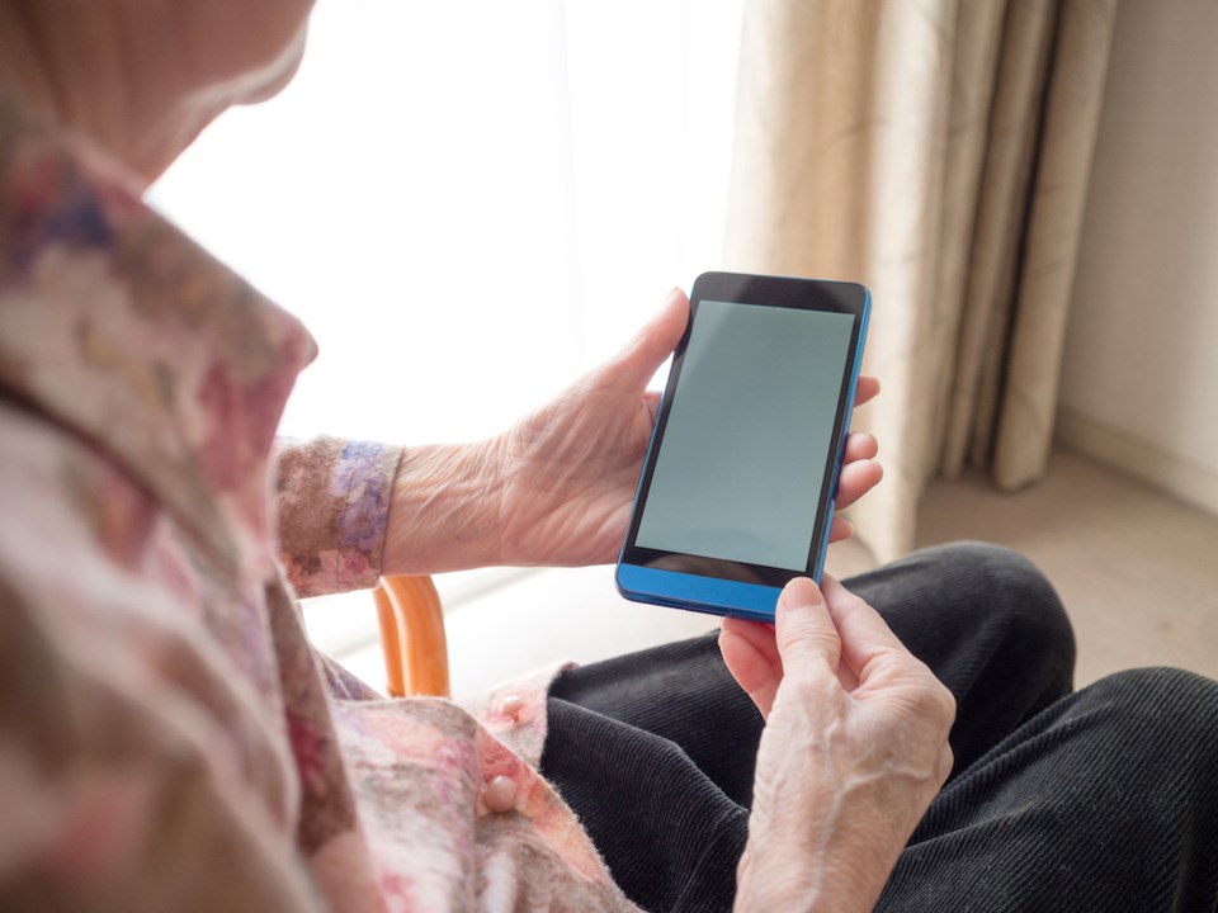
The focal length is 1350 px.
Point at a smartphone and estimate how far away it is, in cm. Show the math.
Pixel: (745, 445)
Endpoints: (694, 610), (801, 280)
Apparent span = sqrt((801 - 694)**2 + (610 - 280)**2) = 347 px
True span ~ 13.3 cm
Distance from the camera = focal length * true span / apparent span = 1350 * 13.3 / 347 = 51.7 cm
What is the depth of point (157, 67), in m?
0.334
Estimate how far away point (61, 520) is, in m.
0.278
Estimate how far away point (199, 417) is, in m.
0.311
